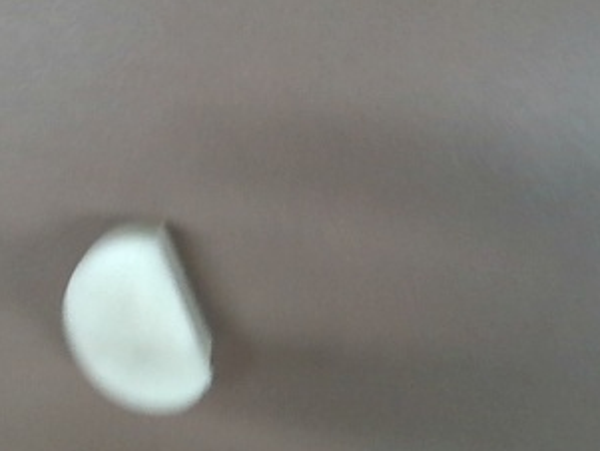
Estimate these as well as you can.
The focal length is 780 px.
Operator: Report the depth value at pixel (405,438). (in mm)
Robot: about 312 mm
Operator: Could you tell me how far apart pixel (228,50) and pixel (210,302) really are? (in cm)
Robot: about 9.4 cm
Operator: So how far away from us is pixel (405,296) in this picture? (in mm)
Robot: about 301 mm
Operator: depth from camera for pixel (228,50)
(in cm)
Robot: about 27.5 cm
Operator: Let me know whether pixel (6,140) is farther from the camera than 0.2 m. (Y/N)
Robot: Y
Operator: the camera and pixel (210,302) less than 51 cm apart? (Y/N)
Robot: Y
